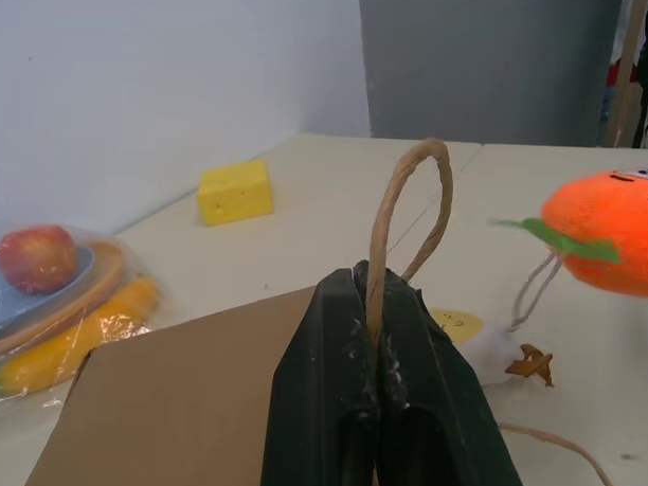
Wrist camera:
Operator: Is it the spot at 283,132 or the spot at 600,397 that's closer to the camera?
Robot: the spot at 600,397
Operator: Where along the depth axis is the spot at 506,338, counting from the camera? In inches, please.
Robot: 10.5 in
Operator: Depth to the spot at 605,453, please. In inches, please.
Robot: 9.2 in
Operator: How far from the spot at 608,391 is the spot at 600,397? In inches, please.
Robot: 0.3 in
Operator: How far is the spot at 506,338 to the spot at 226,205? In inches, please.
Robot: 16.3 in
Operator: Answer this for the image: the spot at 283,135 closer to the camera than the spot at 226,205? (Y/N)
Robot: N
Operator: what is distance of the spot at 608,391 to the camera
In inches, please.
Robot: 10.5 in
